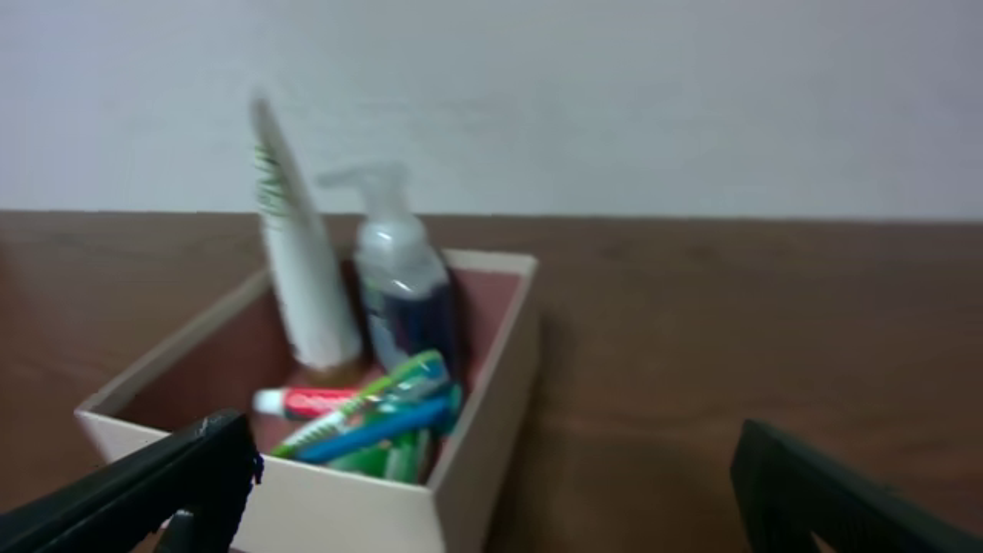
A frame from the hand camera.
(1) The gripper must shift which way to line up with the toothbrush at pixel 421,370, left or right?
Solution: left
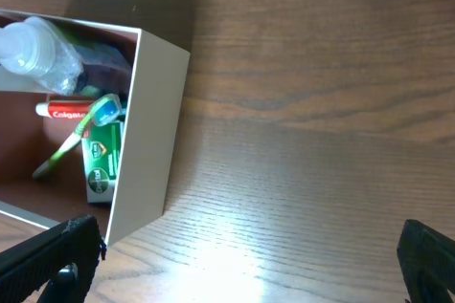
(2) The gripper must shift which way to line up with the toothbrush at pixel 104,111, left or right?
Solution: left
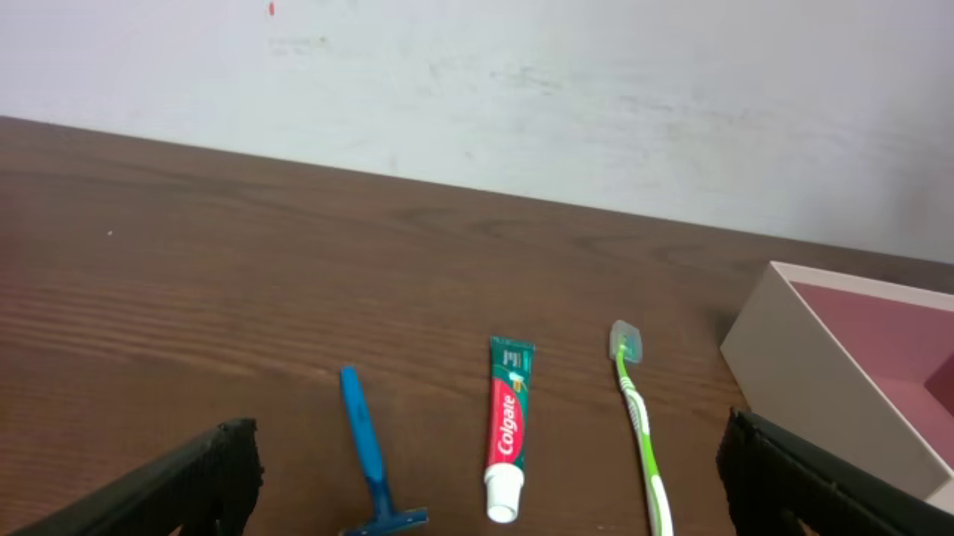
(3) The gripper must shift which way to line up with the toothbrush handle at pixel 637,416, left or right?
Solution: right
